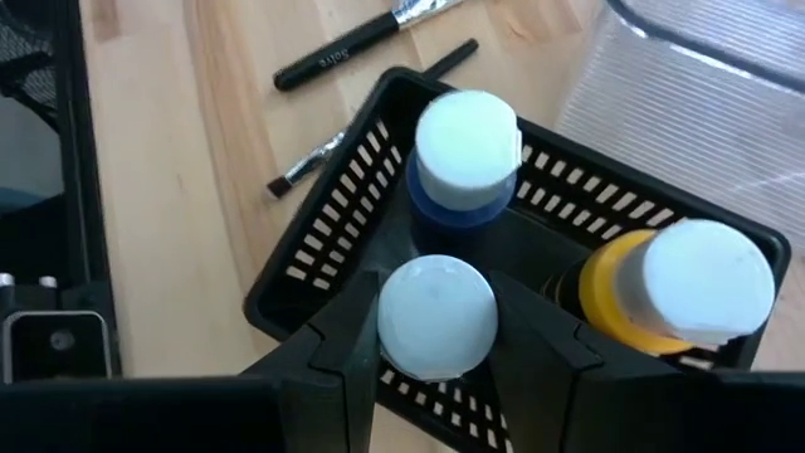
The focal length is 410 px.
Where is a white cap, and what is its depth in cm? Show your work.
Position in the image: (437, 307)
Endpoints: (437, 256), (437, 380)
Span in the image = 380 - 256 = 124 px
Physical span ≈ 2.7 cm
Depth = focal length × physical span / span in the image = 410 × 2.7 / 124 = 8.9 cm
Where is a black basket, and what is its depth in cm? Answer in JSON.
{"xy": [585, 200], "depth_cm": 16.7}
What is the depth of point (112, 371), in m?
0.188
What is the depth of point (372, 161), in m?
0.175
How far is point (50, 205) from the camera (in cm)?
42.8
